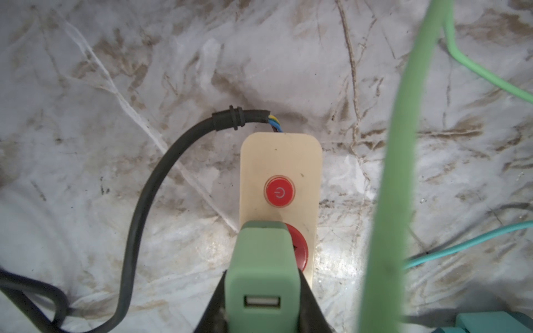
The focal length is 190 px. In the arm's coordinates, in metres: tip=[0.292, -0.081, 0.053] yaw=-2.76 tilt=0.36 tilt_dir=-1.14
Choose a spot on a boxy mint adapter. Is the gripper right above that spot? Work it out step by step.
Boxy mint adapter: at (263, 259)
Going straight down, the gripper lands at: (263, 278)
Gap right in the image ~ 0.000 m
Gap up in the image ~ 0.022 m
Image right, in the arm's axes = (cos(yaw), sin(yaw)) = (cos(-2.76), sin(-2.76)) = (-0.928, -0.372)
Image up, in the arm's axes = (-sin(yaw), cos(yaw)) = (0.372, -0.928)
Move = gap right * image right + gap up * image up = 0.000 * (-0.928, -0.372) + 0.022 * (0.372, -0.928) = (0.008, -0.020) m
New position = tip + move = (0.292, -0.081) + (0.008, -0.020) = (0.300, -0.101) m
Length of the move = sqrt(0.008**2 + (-0.020)**2) = 0.022 m
Lined up (within 0.02 m)? 0.022 >= 0.02, so no
